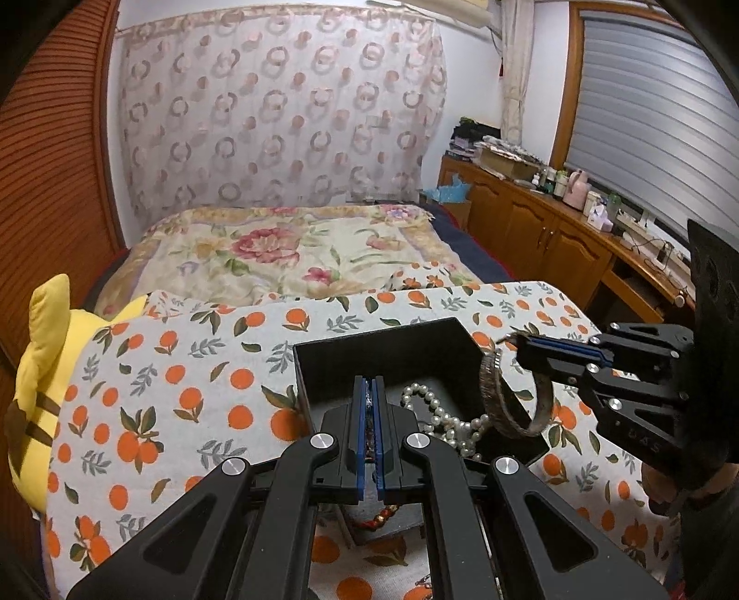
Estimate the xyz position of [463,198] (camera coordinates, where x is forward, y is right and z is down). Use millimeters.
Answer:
(1746, 642, -790)

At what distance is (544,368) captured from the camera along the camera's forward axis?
13.7 centimetres

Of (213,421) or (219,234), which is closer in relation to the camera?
(213,421)

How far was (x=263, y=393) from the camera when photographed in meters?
0.210

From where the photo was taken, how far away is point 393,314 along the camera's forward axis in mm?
303

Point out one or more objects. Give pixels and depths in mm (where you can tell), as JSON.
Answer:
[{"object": "orange-print cloth", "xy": [184, 383], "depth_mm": 201}, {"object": "black box", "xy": [383, 351], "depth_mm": 209}, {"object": "silver bangle", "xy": [496, 397]}, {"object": "yellow plush toy", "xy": [41, 369]}]

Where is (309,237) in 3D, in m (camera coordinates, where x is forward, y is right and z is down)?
(1.042, -0.228, -0.294)

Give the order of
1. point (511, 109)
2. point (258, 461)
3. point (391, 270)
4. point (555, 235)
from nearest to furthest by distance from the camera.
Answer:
point (258, 461) < point (391, 270) < point (555, 235) < point (511, 109)

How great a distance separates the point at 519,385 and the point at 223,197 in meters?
2.009

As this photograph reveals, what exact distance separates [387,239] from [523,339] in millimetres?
994

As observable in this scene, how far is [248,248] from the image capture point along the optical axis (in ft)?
3.100

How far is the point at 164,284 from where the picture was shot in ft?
2.219

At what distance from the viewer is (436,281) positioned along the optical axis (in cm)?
70.0

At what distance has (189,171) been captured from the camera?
1433 mm

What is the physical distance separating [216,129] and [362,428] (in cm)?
199.8

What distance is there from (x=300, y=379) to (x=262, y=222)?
3.660 feet

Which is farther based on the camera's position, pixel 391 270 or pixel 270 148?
pixel 270 148

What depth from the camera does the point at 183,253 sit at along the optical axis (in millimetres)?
827
